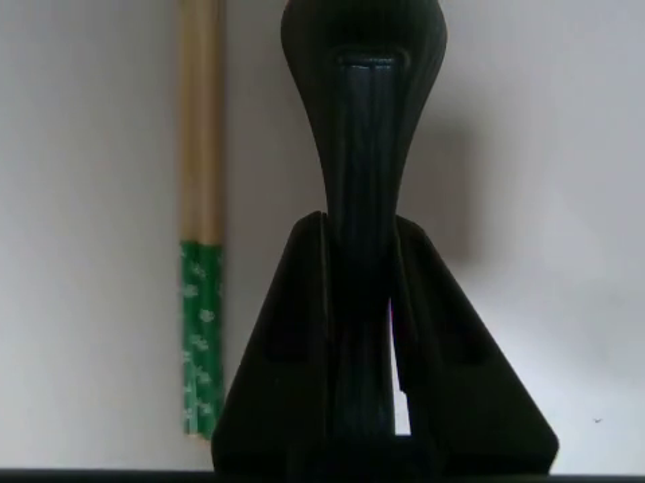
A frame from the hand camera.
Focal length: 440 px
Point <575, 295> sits 16.6 cm from the camera.
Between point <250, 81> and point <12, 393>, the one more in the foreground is point <250, 81>.
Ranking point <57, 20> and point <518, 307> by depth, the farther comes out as point <518, 307>.
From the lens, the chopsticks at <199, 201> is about 15.7 cm away.
